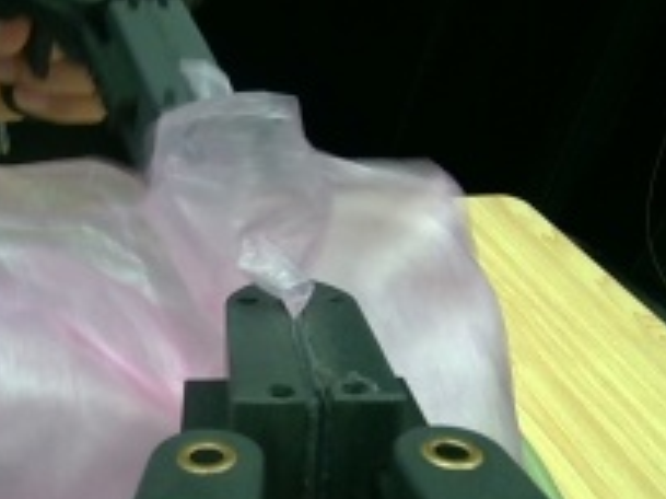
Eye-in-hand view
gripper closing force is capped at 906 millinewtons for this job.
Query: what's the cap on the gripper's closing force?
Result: 906 millinewtons
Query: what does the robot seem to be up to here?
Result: it looks like two grippers are holding or opening up a thin pinkish plastic bag.
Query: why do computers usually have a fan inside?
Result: it blows hot air away so the parts don't overheat.
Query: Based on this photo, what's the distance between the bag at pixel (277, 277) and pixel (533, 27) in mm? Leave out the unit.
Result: 1637
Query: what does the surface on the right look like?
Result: light wood-grain tabletop
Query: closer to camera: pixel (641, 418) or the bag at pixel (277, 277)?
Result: bag at pixel (277, 277)
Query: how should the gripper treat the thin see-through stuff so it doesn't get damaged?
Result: pinch gently, don't yank it
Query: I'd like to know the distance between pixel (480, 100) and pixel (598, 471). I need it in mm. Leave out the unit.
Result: 1332
